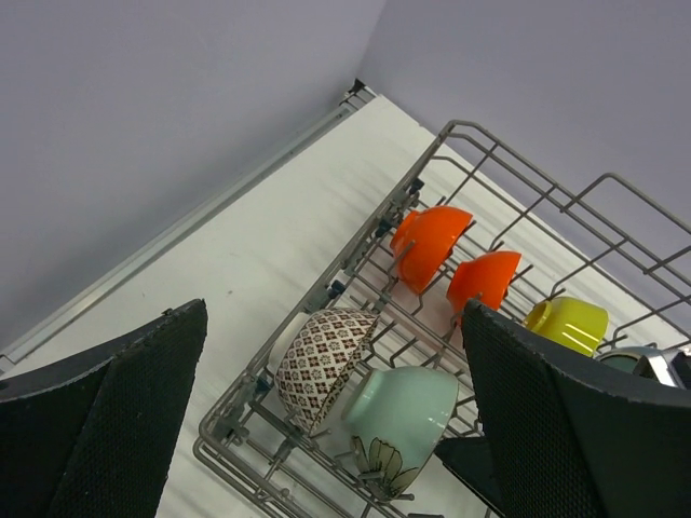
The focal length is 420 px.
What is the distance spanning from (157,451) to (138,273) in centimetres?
38.1

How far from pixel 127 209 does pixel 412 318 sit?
332 mm

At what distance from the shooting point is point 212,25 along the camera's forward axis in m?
0.358

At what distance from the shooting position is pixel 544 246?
672mm

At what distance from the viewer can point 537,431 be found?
0.088m

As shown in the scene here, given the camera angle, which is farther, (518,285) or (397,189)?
(518,285)

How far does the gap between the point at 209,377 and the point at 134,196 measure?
0.659 ft

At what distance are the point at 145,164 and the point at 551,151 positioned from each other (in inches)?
22.48

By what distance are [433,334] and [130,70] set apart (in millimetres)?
389

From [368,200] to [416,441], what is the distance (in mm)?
368

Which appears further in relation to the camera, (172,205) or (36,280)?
(172,205)

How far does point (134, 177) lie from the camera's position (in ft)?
1.350

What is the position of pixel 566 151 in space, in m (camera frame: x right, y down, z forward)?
(0.327, -0.169, 0.638)

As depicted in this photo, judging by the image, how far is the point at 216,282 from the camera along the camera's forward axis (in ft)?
1.529

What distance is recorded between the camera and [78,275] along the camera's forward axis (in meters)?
0.431

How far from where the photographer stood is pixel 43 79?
0.263 m

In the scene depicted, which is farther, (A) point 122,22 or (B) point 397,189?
(B) point 397,189

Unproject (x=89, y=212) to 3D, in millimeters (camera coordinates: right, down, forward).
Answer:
(-244, -46, 386)

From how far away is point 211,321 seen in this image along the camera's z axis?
441mm

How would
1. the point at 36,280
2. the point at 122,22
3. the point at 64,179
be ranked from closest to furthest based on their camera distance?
the point at 122,22, the point at 64,179, the point at 36,280

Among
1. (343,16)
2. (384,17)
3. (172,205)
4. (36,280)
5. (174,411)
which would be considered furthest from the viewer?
(384,17)

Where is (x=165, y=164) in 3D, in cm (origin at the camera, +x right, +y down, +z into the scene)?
(-19.7, -10.3, 44.2)

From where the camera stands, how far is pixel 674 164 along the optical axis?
1.880ft
